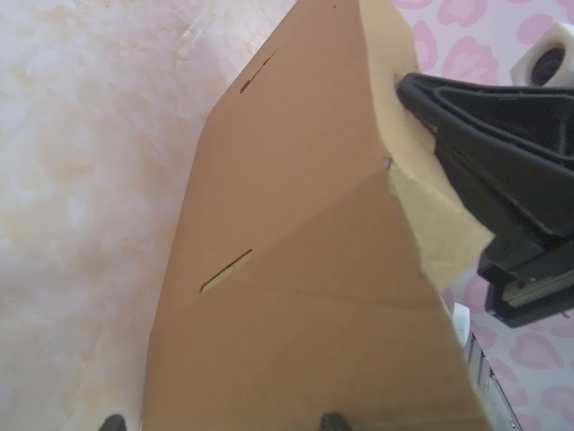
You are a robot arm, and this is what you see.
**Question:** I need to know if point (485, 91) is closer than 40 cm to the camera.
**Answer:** yes

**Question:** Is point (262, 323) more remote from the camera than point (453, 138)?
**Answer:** no

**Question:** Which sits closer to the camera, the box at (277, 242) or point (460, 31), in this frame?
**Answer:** Looking at the box at (277, 242) and point (460, 31), the camera sits closer to the box at (277, 242).

